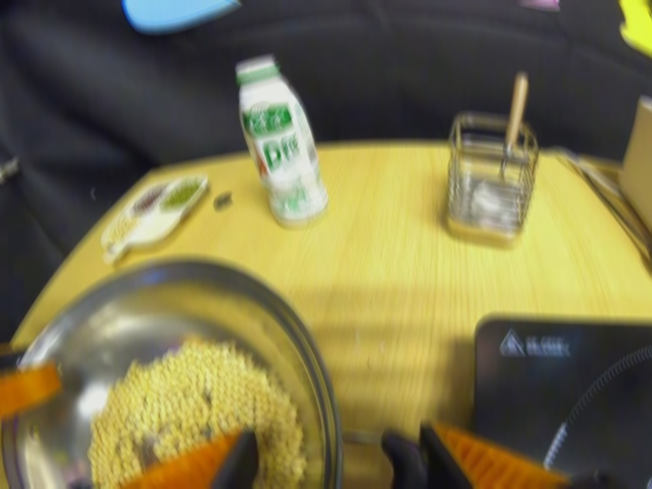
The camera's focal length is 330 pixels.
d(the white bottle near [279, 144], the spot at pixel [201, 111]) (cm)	40.0
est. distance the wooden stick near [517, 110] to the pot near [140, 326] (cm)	42.1
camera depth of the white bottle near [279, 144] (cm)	29.9
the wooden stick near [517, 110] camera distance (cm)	26.7
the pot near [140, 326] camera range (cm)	23.2
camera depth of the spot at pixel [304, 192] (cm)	34.1
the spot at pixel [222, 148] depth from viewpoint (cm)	63.5
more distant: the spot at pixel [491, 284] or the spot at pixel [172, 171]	spot at pixel [172, 171]
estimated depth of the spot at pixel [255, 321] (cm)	20.3
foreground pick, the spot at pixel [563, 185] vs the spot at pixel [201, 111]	spot at pixel [563, 185]
